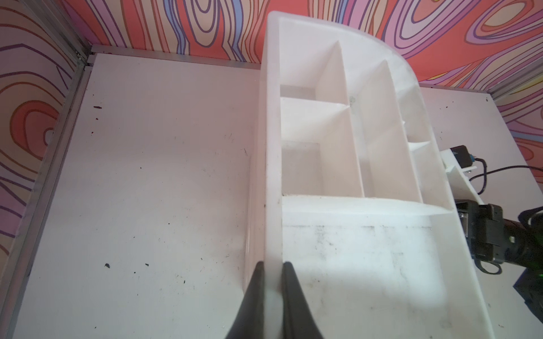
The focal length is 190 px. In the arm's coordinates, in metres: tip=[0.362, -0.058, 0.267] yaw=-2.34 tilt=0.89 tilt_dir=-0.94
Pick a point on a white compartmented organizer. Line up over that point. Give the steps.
White compartmented organizer: pixel (353, 210)
Where the gripper would land: (272, 273)
Error right in the image ≈ 0.071 m
Error up in the image ≈ 0.038 m
Image right, in the arm's axes = (cos(yaw), sin(yaw)) = (cos(-2.34), sin(-2.34)) = (-0.696, -0.718)
Image up, in the arm's axes = (-sin(yaw), cos(yaw)) = (0.718, -0.696)
Move = error right × image right + error up × image up = 0.071 × (-0.696, -0.718) + 0.038 × (0.718, -0.696) = (-0.022, -0.077) m
Target = tip + move = (0.362, -0.058) + (-0.022, -0.077) = (0.340, -0.135) m
Length of the move = √((-0.022)² + (-0.077)²) = 0.080 m
Already lined up (within 0.02 m)? 0.080 ≥ 0.02, so no
